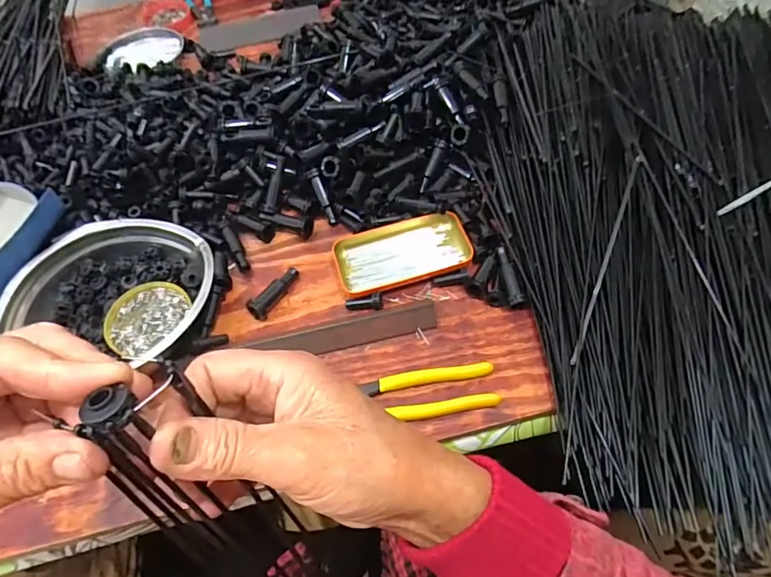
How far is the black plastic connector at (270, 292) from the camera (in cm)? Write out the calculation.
Opposite edges: (250, 313), (299, 273)
Physical size ≈ 6.7 cm
Size in the image = √((299 − 250)² + (313 − 273)²) = 63 px
Focal length ≈ 510 px
Distance = focal length × physical size / size in the image = 510 × 6.7 / 63 = 54.2 cm
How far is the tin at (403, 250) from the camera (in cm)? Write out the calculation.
Opposite edges: (338, 276), (469, 238)
Physical size ≈ 14.8 cm
Size in the image = √((469 − 338)² + (276 − 238)²) = 136 px
Distance = focal length × physical size / size in the image = 510 × 14.8 / 136 = 55.5 cm
